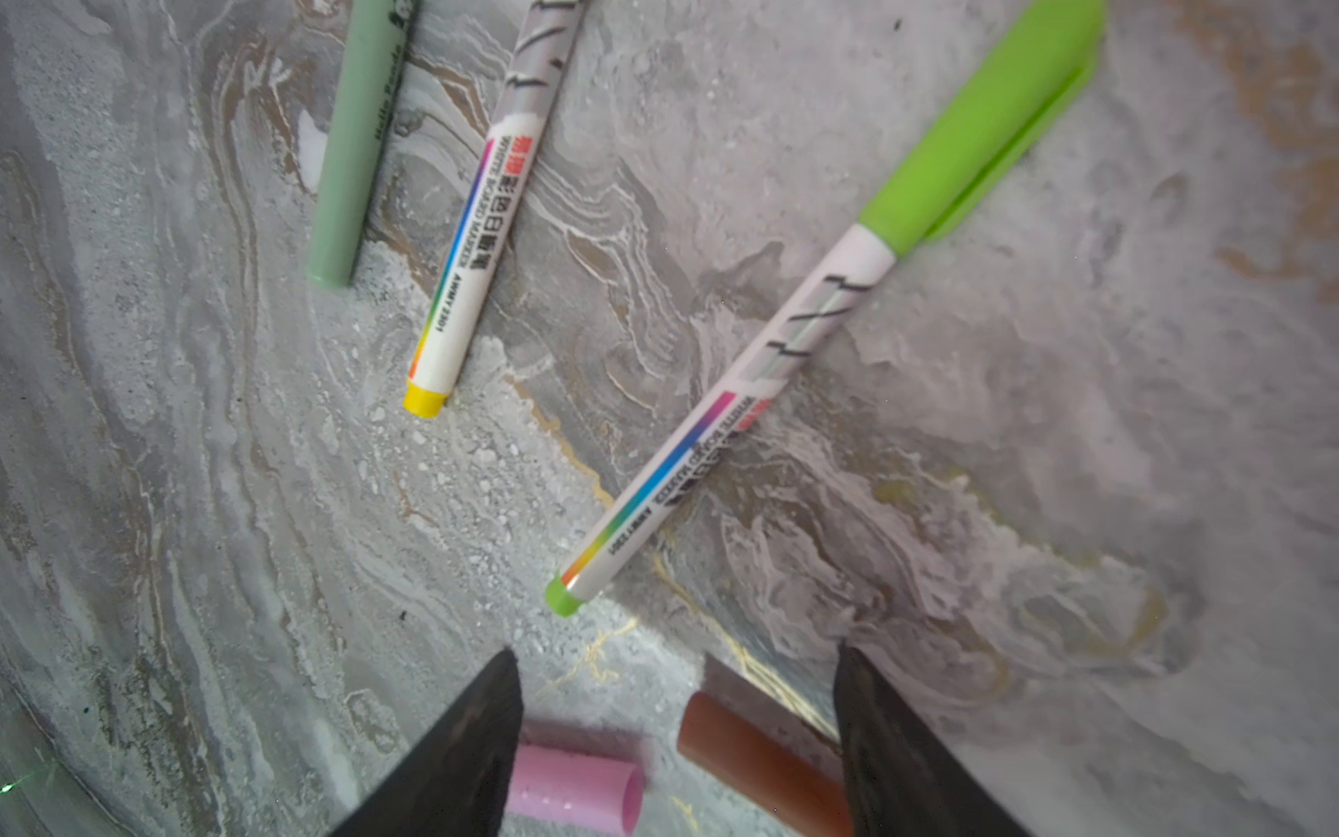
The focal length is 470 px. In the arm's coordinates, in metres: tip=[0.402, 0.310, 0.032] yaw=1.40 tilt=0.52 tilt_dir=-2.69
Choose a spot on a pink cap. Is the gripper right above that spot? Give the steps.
Pink cap: at (572, 791)
Where the gripper would land: (690, 636)
Gap right in the image ≈ -0.026 m
Gap up in the image ≈ -0.035 m
Image right, in the arm's axes = (cos(yaw), sin(yaw)) = (cos(1.40), sin(1.40)) = (0.170, 0.985)
Image up, in the arm's axes = (-sin(yaw), cos(yaw)) = (-0.985, 0.170)
Move = gap right · image right + gap up · image up = -0.026 · (0.170, 0.985) + (-0.035) · (-0.985, 0.170) = (0.030, -0.032) m
New position = tip + move = (0.402, 0.310) + (0.030, -0.032) = (0.432, 0.278) m
Length of the move = √(0.030² + (-0.032)²) = 0.044 m
Lined up (within 0.02 m)? 0.044 ≥ 0.02, so no
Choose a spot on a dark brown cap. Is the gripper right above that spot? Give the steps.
Dark brown cap: at (760, 760)
Where the gripper would land: (690, 636)
Gap right in the image ≈ 0.017 m
Gap up in the image ≈ -0.020 m
Image right, in the arm's axes = (cos(yaw), sin(yaw)) = (cos(1.40), sin(1.40)) = (0.170, 0.985)
Image up, in the arm's axes = (-sin(yaw), cos(yaw)) = (-0.985, 0.170)
Move = gap right · image right + gap up · image up = 0.017 · (0.170, 0.985) + (-0.020) · (-0.985, 0.170) = (0.023, 0.013) m
New position = tip + move = (0.402, 0.310) + (0.023, 0.013) = (0.425, 0.323) m
Length of the move = √(0.023² + 0.013²) = 0.026 m
Lined up (within 0.02 m)? 0.026 ≥ 0.02, so no
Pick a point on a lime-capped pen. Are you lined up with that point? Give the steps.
Lime-capped pen: at (725, 435)
Where the gripper would land: (690, 636)
Gap right in the image ≈ 0.011 m
Gap up in the image ≈ 0.044 m
Image right, in the arm's axes = (cos(yaw), sin(yaw)) = (cos(1.40), sin(1.40)) = (0.170, 0.985)
Image up, in the arm's axes = (-sin(yaw), cos(yaw)) = (-0.985, 0.170)
Move = gap right · image right + gap up · image up = 0.011 · (0.170, 0.985) + 0.044 · (-0.985, 0.170) = (-0.041, 0.018) m
New position = tip + move = (0.402, 0.310) + (-0.041, 0.018) = (0.361, 0.328) m
Length of the move = √((-0.041)² + 0.018²) = 0.045 m
Lined up (within 0.02 m)? 0.045 ≥ 0.02, so no
